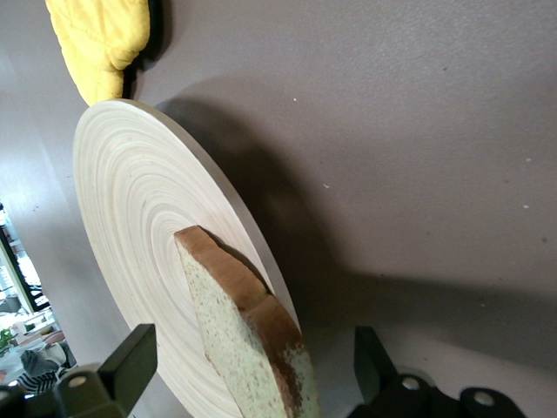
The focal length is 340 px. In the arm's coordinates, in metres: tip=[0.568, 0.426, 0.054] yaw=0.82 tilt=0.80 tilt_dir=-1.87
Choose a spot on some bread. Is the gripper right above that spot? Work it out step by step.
Bread: at (254, 346)
Spot straight below the gripper: (258, 333)
Offset right in the image ≈ 0.005 m
Offset up in the image ≈ 0.002 m
Image right, in the arm's axes = (cos(yaw), sin(yaw)) = (cos(0.82), sin(0.82)) = (0.682, 0.731)
Image up, in the arm's axes = (-sin(yaw), cos(yaw)) = (-0.731, 0.682)
Move = offset right × image right + offset up × image up = 0.005 × (0.682, 0.731) + 0.002 × (-0.731, 0.682) = (0.002, 0.005) m
Goal = tip + move = (0.568, 0.426) + (0.002, 0.005) = (0.570, 0.431) m
Length of the move = √(0.002² + 0.005²) = 0.005 m
Lined up (within 0.02 m)? 0.005 < 0.02, so yes
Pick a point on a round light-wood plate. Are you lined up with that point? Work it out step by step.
Round light-wood plate: at (148, 183)
Spot straight below the gripper: (258, 333)
Offset right in the image ≈ -0.160 m
Offset up in the image ≈ 0.030 m
Image right, in the arm's axes = (cos(yaw), sin(yaw)) = (cos(0.82), sin(0.82)) = (0.682, 0.731)
Image up, in the arm's axes = (-sin(yaw), cos(yaw)) = (-0.731, 0.682)
Move = offset right × image right + offset up × image up = -0.160 × (0.682, 0.731) + 0.030 × (-0.731, 0.682) = (-0.131, -0.096) m
Goal = tip + move = (0.568, 0.426) + (-0.131, -0.096) = (0.437, 0.330) m
Length of the move = √((-0.131)² + (-0.096)²) = 0.162 m
Lined up (within 0.02 m)? 0.162 ≥ 0.02, so no
